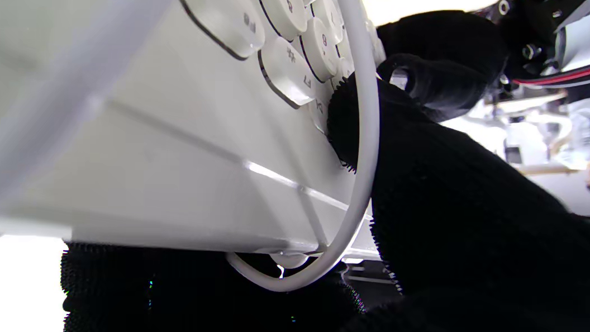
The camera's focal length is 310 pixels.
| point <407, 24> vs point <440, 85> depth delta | 61mm |
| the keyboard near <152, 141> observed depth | 57mm |
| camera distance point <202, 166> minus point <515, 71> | -154mm |
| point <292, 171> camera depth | 90mm |
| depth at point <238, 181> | 73mm |
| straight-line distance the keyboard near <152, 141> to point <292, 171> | 43mm |
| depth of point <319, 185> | 101mm |
